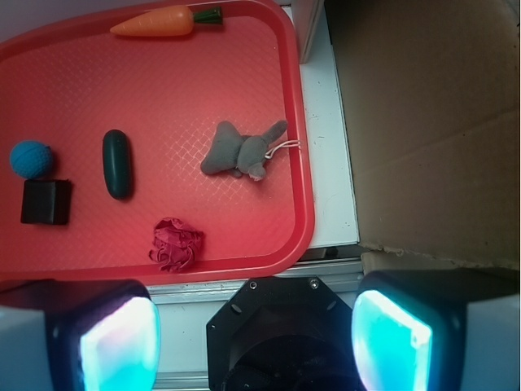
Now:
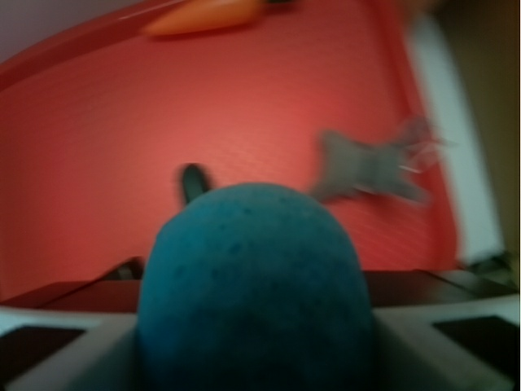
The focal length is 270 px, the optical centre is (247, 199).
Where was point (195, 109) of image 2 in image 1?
[135, 92]
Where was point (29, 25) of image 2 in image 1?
[32, 14]
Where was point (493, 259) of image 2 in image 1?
[349, 247]
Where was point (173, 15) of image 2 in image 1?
[132, 23]
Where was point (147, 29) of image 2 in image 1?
[114, 30]
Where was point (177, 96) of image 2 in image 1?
[125, 81]
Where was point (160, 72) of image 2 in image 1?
[117, 62]
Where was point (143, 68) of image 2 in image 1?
[106, 57]
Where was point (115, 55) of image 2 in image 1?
[88, 45]
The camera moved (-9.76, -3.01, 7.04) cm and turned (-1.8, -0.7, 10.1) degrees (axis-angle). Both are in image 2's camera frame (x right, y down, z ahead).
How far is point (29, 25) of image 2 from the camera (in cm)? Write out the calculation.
Match in image 1: (32, 14)
Lens distortion: too large to triangulate
Depth ≈ 20.3 cm
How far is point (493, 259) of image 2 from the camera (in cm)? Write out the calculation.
Match in image 1: (349, 247)
Lens distortion: too large to triangulate
Depth ≈ 21.6 cm
